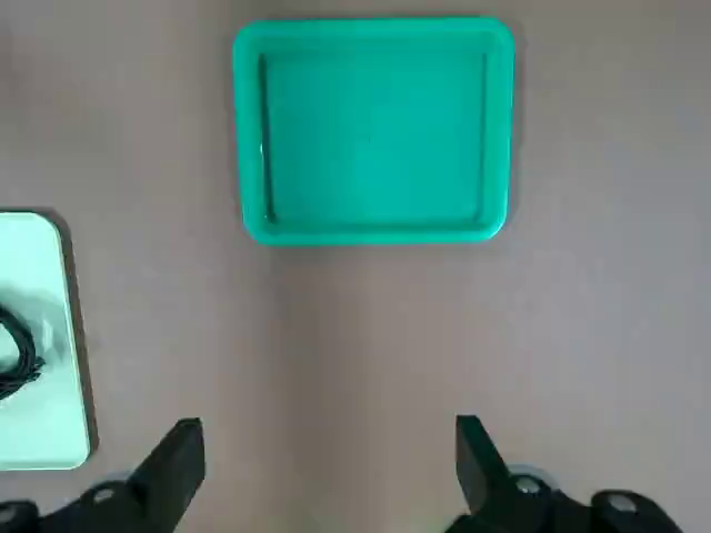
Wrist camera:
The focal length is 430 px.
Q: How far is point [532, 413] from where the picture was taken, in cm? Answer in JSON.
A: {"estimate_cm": 62.3}
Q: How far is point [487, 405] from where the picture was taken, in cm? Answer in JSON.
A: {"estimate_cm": 62.1}
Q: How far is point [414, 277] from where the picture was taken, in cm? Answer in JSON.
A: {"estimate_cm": 58.2}
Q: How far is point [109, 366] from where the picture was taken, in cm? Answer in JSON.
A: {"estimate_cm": 61.1}
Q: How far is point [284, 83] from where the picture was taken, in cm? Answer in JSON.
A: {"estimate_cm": 53.3}
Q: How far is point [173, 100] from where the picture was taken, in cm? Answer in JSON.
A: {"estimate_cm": 53.8}
